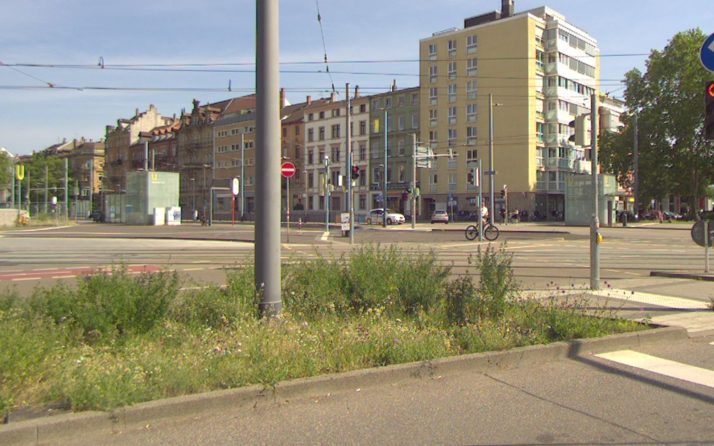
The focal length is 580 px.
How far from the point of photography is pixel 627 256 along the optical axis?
52.2 feet

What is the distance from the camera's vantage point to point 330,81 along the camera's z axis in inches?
782

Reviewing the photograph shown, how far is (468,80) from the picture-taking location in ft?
228

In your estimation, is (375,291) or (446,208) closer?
(375,291)

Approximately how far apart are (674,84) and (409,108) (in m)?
31.2

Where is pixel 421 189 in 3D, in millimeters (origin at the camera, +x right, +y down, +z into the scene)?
(8500, -4183, 74969)

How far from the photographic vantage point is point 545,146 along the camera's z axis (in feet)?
222

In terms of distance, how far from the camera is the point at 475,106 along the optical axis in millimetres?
68797

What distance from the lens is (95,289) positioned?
6.51 metres

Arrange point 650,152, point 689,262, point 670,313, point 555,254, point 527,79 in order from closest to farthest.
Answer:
point 670,313, point 689,262, point 555,254, point 650,152, point 527,79

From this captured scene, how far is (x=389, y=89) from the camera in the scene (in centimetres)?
7852

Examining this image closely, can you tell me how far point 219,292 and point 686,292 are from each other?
733cm

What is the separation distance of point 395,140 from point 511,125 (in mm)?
17775

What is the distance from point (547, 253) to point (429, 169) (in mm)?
57608

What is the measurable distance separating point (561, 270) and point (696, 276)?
8.76ft

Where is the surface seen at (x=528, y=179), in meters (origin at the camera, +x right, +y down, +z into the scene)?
(19.60, -4.74, 65.02)

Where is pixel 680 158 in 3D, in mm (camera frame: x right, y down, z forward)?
(34766, -6641, 60593)

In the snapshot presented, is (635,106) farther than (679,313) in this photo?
Yes

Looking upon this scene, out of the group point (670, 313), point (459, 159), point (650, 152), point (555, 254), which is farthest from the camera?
point (459, 159)

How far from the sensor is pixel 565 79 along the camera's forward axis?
6883 cm

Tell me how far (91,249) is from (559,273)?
47.8 ft

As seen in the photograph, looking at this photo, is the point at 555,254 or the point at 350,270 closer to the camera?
the point at 350,270

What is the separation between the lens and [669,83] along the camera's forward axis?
203 feet
